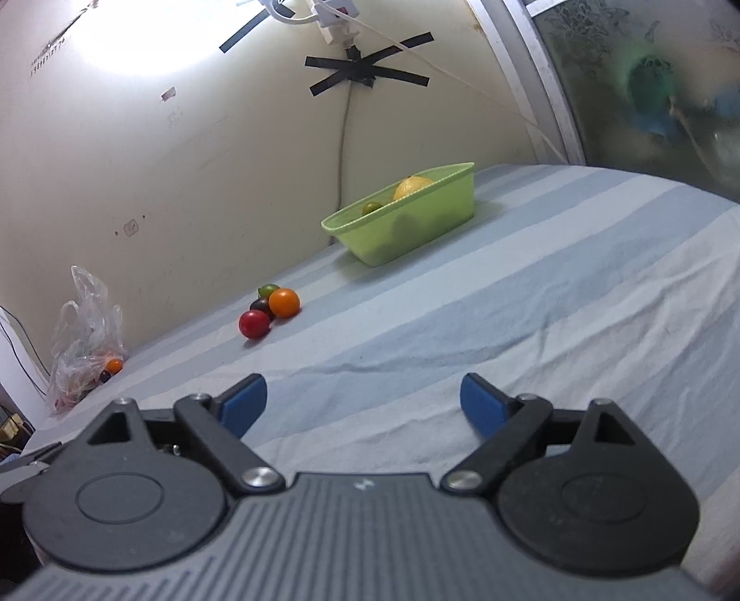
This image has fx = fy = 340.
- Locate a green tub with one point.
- 416,226
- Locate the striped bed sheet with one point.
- 554,286
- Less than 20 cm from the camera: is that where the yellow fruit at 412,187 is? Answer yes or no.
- No
